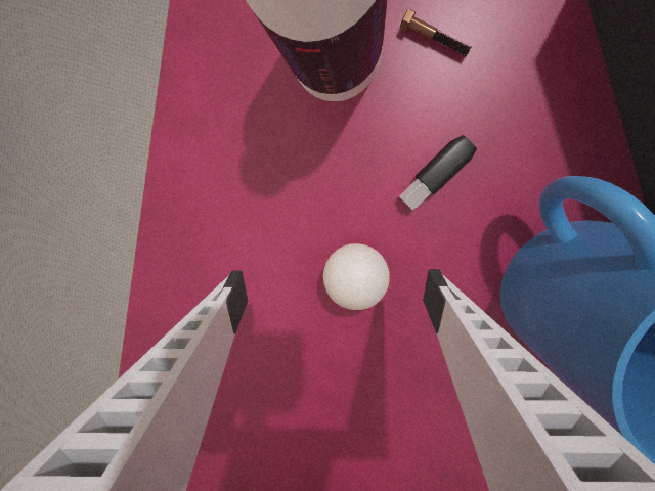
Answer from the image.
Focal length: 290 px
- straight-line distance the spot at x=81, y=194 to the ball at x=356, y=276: 1.474 m.
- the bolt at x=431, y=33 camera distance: 0.160 m.
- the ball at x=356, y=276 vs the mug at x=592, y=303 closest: The mug.
